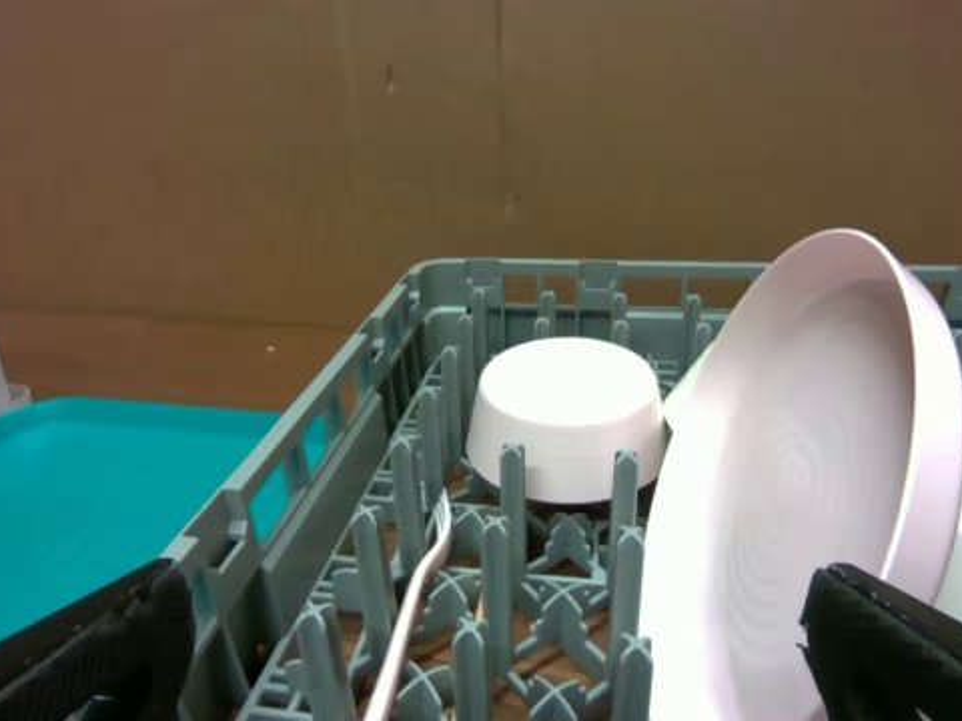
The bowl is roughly 10 cm across.
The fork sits 28 cm from the camera.
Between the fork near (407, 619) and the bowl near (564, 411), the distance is 12 cm.
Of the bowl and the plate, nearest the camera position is the plate.
